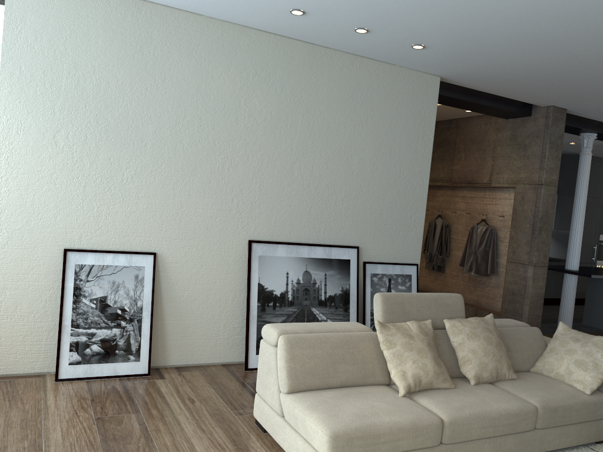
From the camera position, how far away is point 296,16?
417cm

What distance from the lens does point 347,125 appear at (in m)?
5.08

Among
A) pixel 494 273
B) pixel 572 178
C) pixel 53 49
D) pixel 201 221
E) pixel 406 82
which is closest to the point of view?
pixel 53 49

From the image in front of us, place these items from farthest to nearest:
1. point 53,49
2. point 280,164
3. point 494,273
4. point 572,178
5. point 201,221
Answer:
1. point 572,178
2. point 494,273
3. point 280,164
4. point 201,221
5. point 53,49

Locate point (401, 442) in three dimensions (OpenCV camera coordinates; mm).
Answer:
(544, 1179, 2845)

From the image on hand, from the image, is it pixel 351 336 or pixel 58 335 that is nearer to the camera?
pixel 351 336

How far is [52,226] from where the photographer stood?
13.1 feet

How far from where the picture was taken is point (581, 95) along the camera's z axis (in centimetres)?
573

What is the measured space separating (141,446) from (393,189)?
3434mm

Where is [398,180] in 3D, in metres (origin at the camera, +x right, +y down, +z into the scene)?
(1.00, -0.47, 5.41)

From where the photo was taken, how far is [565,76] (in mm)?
5084

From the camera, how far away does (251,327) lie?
4642mm

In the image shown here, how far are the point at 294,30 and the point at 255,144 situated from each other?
1.04 metres

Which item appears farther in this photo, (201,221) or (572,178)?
(572,178)

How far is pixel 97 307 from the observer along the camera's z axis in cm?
410

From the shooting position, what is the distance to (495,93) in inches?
238

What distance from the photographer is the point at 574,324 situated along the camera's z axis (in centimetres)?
839

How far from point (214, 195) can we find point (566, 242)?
329 inches

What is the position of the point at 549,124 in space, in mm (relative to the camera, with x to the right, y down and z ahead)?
(3028, -1242, 6386)

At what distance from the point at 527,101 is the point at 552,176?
979mm

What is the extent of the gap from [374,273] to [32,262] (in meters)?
3.12

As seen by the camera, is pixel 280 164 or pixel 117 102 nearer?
pixel 117 102

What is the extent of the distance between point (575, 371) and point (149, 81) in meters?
3.92
